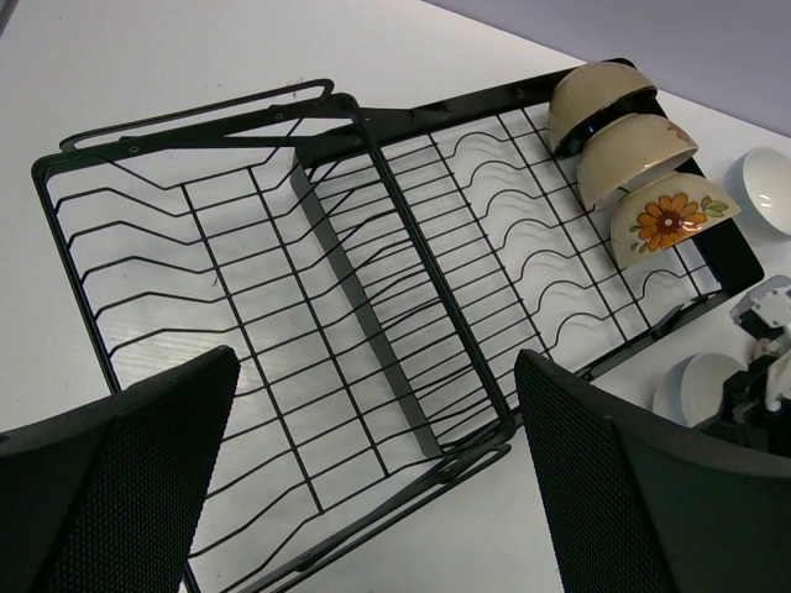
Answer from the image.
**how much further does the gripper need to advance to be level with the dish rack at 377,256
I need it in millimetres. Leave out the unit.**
234

